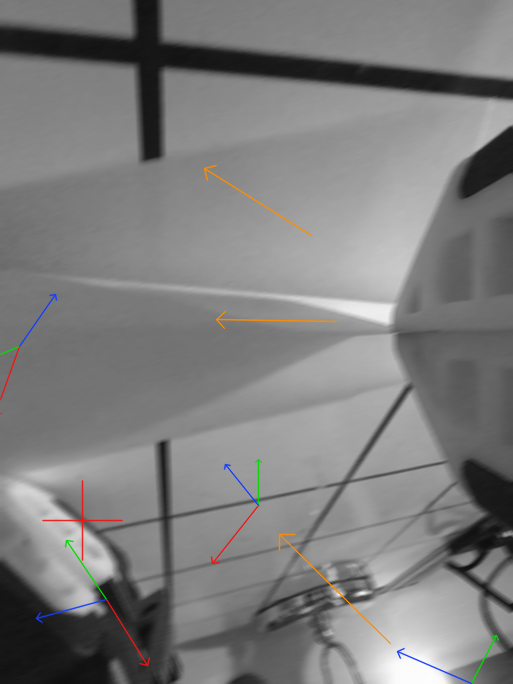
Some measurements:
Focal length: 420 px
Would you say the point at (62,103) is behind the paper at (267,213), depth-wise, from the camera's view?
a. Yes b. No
b
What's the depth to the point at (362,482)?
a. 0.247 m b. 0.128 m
a
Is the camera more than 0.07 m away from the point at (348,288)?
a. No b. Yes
b
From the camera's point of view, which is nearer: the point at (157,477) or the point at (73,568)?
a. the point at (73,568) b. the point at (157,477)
a
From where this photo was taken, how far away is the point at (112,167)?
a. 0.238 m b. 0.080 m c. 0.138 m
b
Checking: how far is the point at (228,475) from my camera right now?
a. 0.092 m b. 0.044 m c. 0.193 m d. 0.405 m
c
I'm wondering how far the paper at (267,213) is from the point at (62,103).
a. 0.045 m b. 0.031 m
a
